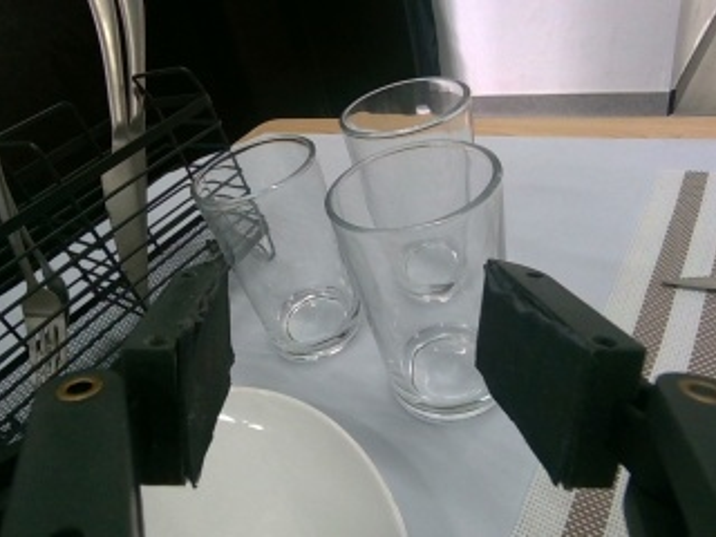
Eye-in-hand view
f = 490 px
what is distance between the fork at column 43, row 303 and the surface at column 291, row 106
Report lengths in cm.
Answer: 142.9 cm
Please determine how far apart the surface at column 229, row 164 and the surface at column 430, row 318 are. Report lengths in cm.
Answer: 13.7 cm
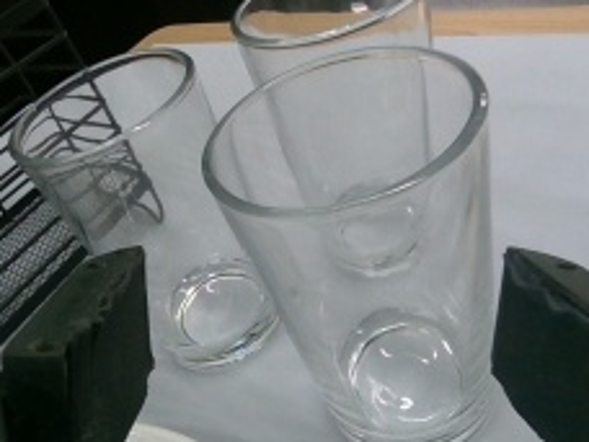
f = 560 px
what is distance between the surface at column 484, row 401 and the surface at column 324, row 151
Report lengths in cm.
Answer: 9.0 cm
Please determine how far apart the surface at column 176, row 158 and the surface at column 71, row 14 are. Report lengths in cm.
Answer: 124.7 cm
